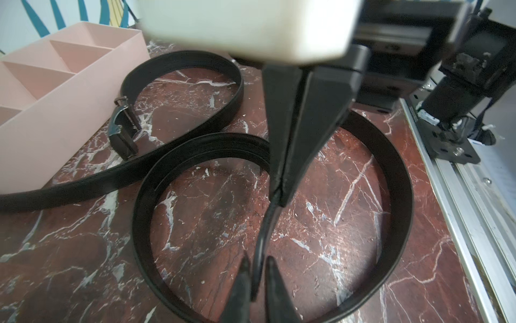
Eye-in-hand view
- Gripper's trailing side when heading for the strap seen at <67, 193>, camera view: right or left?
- right
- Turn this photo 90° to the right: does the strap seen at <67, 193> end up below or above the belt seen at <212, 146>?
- above
